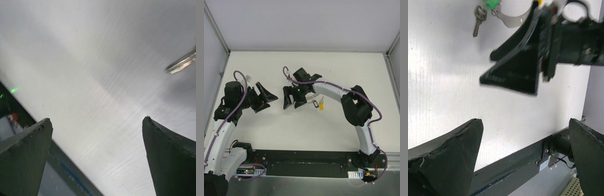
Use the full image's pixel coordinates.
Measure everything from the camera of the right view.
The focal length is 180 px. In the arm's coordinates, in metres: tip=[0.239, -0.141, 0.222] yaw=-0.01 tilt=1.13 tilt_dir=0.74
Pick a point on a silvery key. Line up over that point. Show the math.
Silvery key: at (479, 20)
Spot straight below the gripper: (413, 97)
Error right in the image ≈ 0.115 m
Error up in the image ≈ 0.122 m
Image right, in the arm's axes = (cos(yaw), sin(yaw)) = (cos(-0.01), sin(-0.01)) = (1.000, -0.010)
Image up, in the arm's axes = (-sin(yaw), cos(yaw)) = (0.010, 1.000)
Move = error right * image right + error up * image up = 0.115 * (1.000, -0.010) + 0.122 * (0.010, 1.000) = (0.116, 0.121) m
Goal = tip + move = (0.239, -0.141) + (0.116, 0.121) = (0.355, -0.020) m
Distance to move = sqrt(0.116^2 + 0.121^2) = 0.168 m
Lined up already (within 0.02 m)? 0.168 >= 0.02, so no
